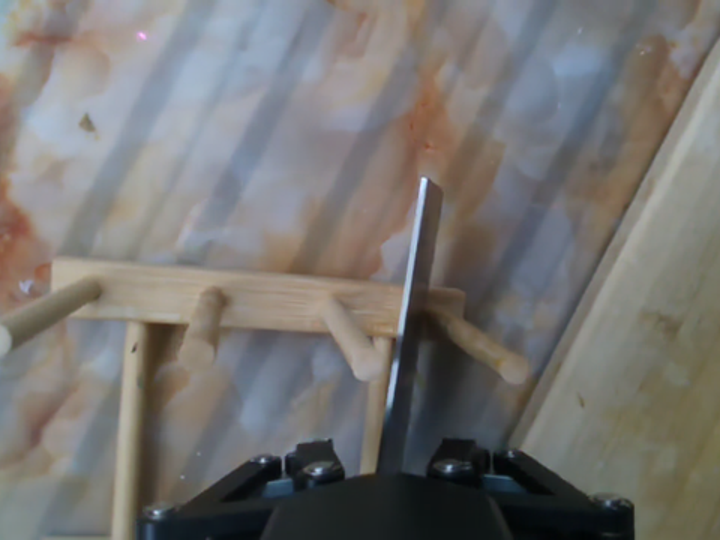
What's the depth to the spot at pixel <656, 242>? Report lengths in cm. It's 28.0 cm away.
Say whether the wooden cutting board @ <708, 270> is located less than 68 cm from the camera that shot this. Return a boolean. True
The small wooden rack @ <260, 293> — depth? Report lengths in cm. Maybe 26.3 cm.
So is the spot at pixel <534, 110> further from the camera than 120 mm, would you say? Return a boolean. True
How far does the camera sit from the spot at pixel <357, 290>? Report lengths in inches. Roughly 10.3 in from the viewpoint.
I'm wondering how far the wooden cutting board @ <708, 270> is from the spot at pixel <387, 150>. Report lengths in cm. I get 14.8 cm.
